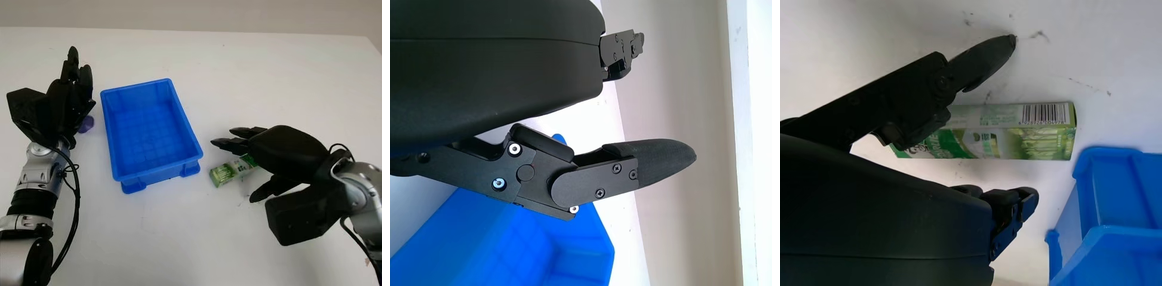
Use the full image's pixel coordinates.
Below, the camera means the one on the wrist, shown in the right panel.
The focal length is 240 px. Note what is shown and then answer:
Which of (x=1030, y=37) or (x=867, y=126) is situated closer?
(x=867, y=126)

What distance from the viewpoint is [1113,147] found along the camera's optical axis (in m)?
0.201

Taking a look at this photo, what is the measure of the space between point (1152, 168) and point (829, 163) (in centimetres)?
21.8

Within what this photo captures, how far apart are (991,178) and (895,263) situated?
0.664 ft

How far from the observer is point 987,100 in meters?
0.182

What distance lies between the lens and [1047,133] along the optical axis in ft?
0.524

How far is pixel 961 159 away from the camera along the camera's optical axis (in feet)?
0.802

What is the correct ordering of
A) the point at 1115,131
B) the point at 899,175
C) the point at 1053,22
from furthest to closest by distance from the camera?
the point at 1115,131, the point at 1053,22, the point at 899,175

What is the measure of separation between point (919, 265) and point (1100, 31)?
0.496 ft

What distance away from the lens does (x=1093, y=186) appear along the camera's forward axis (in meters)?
0.177

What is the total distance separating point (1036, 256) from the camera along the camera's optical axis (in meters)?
0.411

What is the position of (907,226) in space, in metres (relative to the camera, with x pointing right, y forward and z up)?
(-0.019, 0.065, -0.023)

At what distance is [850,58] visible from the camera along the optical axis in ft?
0.575

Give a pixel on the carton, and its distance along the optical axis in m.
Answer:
(1019, 137), 0.166 m

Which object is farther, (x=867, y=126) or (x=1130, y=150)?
(x=1130, y=150)

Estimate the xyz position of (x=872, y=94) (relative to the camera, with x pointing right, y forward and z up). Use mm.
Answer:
(-32, 72, 15)

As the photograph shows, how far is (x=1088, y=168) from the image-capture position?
0.674ft

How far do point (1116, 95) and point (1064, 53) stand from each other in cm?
5.3
